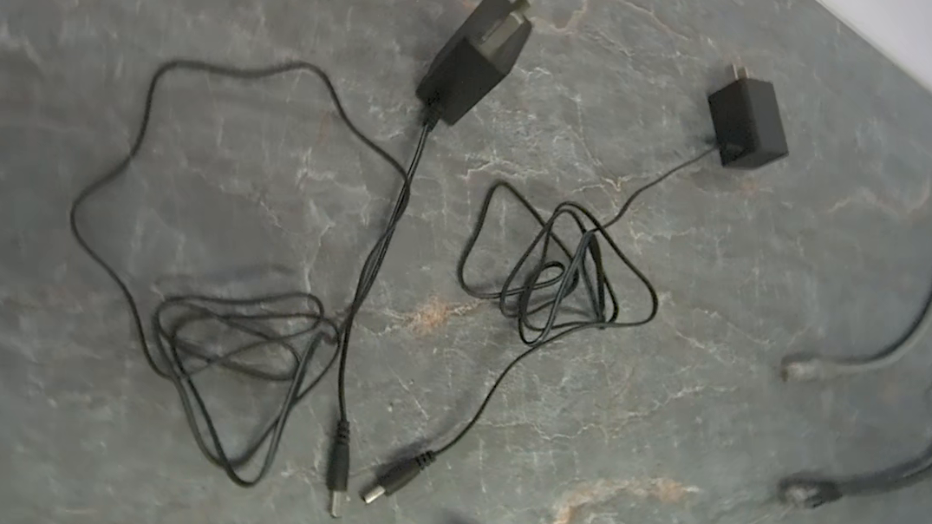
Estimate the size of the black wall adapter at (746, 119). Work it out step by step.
True span ≈ 5.9 cm
Edge pixels: (736, 71), (756, 166)
Apparent span = √((756 − 736)² + (166 − 71)²) = 97 px
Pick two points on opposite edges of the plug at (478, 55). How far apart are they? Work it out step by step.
True span ≈ 2.9 cm
Edge pixels: (453, 34), (504, 76)
Apparent span = √((504 − 453)² + (76 − 34)²) = 66 px
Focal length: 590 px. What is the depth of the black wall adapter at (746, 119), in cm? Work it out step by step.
Distance = focal length × true span ÷ apparent span = 590 × 5.9 ÷ 97 = 35.9 cm
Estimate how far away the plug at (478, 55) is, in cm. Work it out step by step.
Distance = focal length × true span ÷ apparent span = 590 × 2.9 ÷ 66 = 25.9 cm
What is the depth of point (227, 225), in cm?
24.4
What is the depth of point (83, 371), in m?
0.211
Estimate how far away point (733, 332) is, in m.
0.366
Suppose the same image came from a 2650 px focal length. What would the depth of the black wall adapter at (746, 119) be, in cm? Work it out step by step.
Distance = focal length × true span ÷ apparent span = 2650 × 5.9 ÷ 97 = 161.2 cm
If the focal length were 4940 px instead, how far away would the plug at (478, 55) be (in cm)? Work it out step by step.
Distance = focal length × true span ÷ apparent span = 4940 × 2.9 ÷ 66 = 217.1 cm
